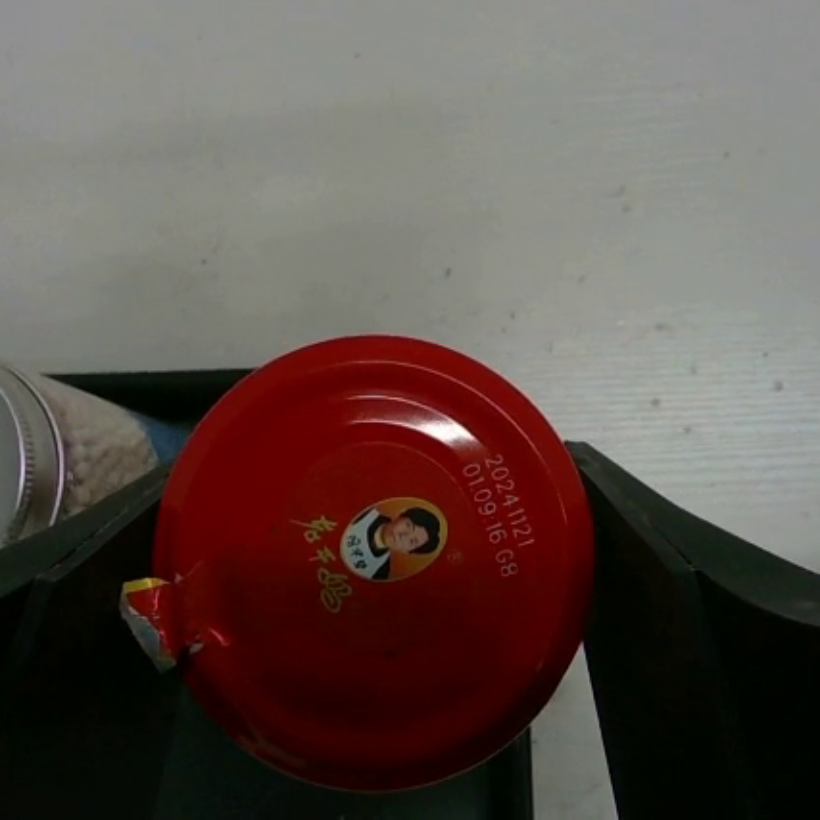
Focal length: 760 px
the red-capped jar measured width ... 61mm
